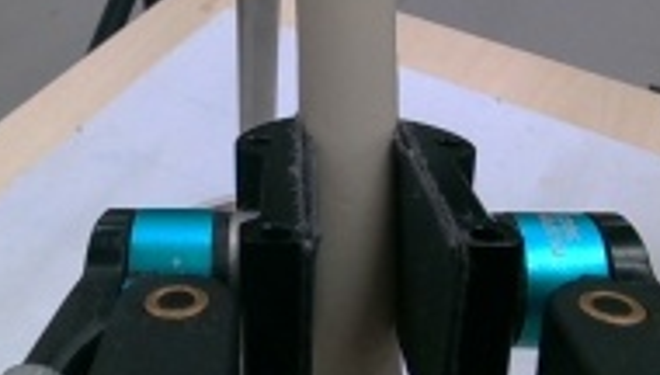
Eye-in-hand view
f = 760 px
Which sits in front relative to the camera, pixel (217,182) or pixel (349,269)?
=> pixel (349,269)
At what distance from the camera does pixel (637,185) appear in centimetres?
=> 54.4 centimeters
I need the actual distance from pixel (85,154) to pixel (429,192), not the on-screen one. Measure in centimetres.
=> 47.2 centimeters
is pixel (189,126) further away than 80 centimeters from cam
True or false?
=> false
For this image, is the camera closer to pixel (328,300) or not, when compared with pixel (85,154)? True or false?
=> true
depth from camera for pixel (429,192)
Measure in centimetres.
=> 8.8 centimeters
